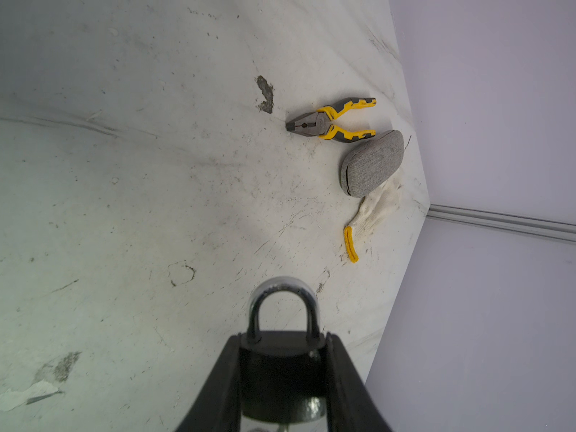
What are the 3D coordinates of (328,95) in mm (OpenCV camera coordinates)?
(50, -139, 297)

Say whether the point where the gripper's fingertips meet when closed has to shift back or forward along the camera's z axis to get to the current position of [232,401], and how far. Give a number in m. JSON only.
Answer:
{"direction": "back", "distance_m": 0.020}

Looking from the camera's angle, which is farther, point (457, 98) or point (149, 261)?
point (457, 98)

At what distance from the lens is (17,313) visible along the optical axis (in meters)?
0.136

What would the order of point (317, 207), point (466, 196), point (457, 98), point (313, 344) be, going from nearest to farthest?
point (313, 344)
point (317, 207)
point (457, 98)
point (466, 196)

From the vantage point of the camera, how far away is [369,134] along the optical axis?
1.152 feet

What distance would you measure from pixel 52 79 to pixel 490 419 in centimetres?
78.0

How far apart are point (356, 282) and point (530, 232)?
0.487 metres

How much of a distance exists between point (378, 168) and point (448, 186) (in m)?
0.413

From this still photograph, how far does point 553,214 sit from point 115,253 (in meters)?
0.812

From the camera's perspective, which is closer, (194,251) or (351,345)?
(194,251)

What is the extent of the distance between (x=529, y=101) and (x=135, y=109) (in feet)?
1.827

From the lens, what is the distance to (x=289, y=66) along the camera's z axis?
0.246 meters

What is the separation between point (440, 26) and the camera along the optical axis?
372 mm

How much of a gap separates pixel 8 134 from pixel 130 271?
0.097m

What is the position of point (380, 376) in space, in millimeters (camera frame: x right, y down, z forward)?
(231, 374, 615)

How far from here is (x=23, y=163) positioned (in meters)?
0.128

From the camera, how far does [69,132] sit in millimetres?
138

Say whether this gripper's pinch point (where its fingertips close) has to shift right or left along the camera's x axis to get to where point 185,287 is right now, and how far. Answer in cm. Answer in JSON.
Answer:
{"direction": "left", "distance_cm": 8.6}

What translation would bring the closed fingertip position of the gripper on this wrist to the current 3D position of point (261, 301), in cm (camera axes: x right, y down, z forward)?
(-0.9, -1.8, 0.1)

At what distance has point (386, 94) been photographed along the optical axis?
1.317 feet

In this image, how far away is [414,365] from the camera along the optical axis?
0.590 meters

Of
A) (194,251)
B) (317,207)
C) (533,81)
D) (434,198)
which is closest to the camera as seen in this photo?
(194,251)

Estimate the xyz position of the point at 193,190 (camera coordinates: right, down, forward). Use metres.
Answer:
(-0.077, -0.019, 0.197)

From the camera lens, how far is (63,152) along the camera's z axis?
138mm

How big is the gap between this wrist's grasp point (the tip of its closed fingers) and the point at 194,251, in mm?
138

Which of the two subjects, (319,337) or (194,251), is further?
(194,251)
